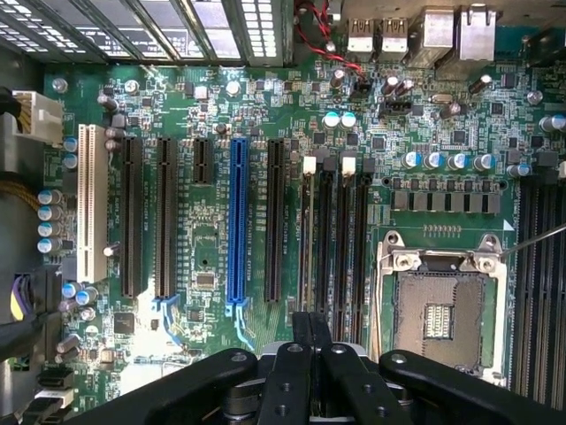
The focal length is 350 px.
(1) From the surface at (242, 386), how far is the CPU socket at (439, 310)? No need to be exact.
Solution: About 144 mm
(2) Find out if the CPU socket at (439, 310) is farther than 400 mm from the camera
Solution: No
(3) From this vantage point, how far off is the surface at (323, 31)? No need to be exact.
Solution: About 161 mm
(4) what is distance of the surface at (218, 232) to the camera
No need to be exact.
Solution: About 201 mm
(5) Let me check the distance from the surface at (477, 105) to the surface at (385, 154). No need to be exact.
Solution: About 59 mm
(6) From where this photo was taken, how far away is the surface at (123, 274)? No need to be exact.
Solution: About 194 mm
